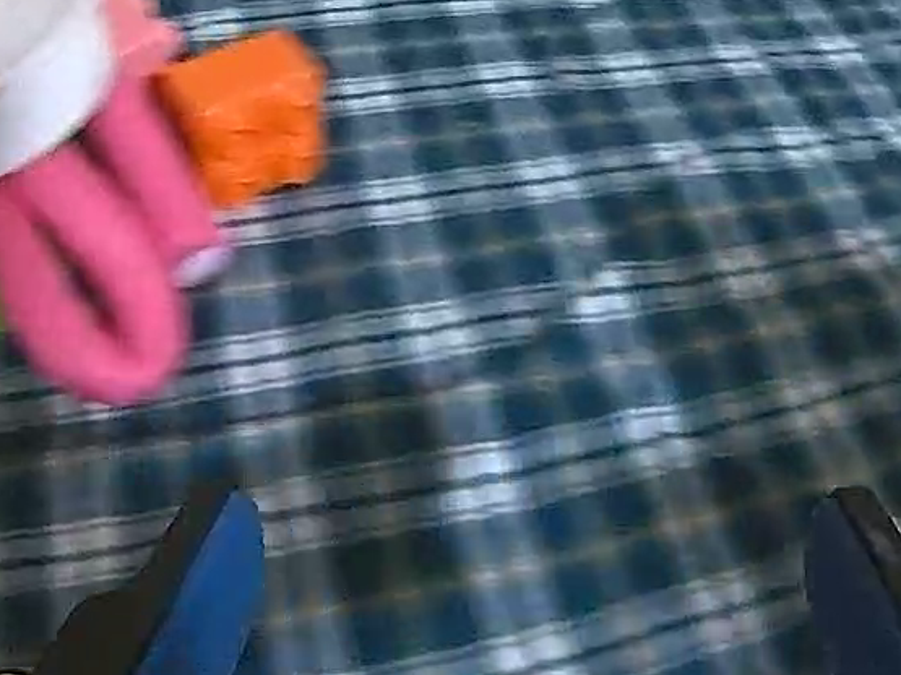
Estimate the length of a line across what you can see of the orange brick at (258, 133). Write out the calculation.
True size ~ 3.5 cm
Endpoints: (228, 45), (277, 188)
Size in the image = sqrt((277 - 228)**2 + (188 - 45)**2) = 151 px
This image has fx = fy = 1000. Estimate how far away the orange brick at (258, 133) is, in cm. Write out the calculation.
Distance = focal length * true size / size in the image = 1000 * 3.5 / 151 = 23.2 cm
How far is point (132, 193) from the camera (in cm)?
19.3
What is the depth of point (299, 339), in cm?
20.7
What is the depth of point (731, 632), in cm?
17.6
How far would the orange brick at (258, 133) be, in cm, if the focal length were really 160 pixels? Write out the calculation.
Distance = focal length * true size / size in the image = 160 * 3.5 / 151 = 3.7 cm
